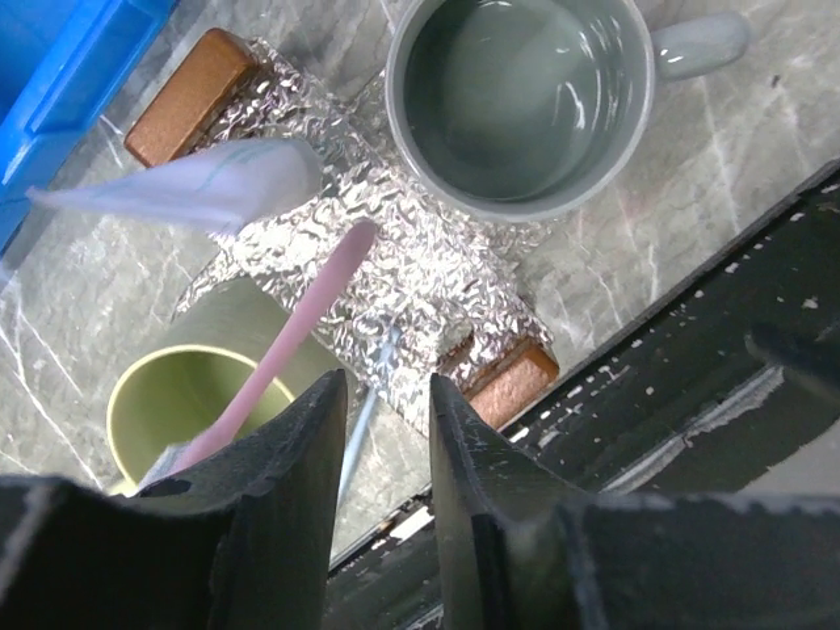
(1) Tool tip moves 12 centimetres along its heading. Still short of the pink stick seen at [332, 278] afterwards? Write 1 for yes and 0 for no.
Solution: 0
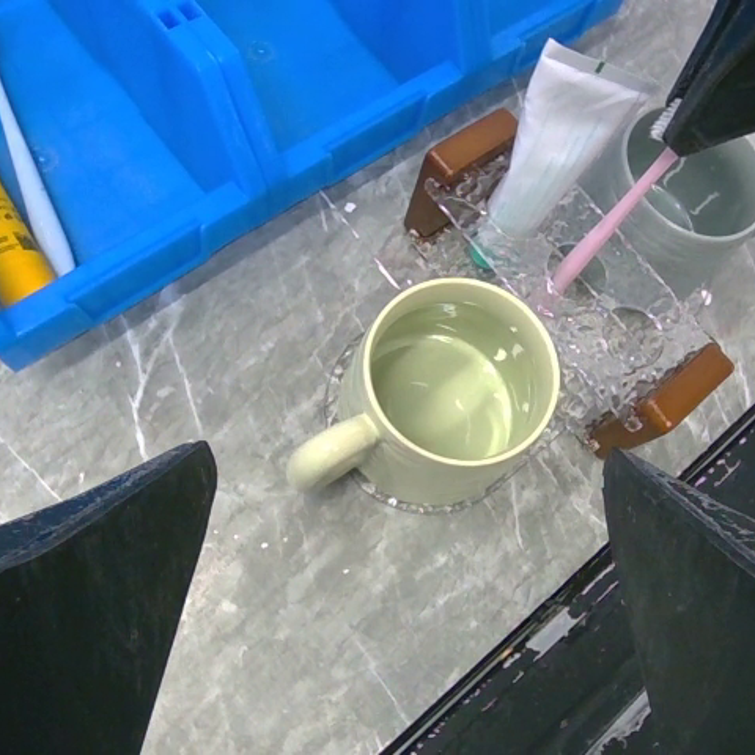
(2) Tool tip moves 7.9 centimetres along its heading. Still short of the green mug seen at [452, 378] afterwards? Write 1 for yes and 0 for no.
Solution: 1
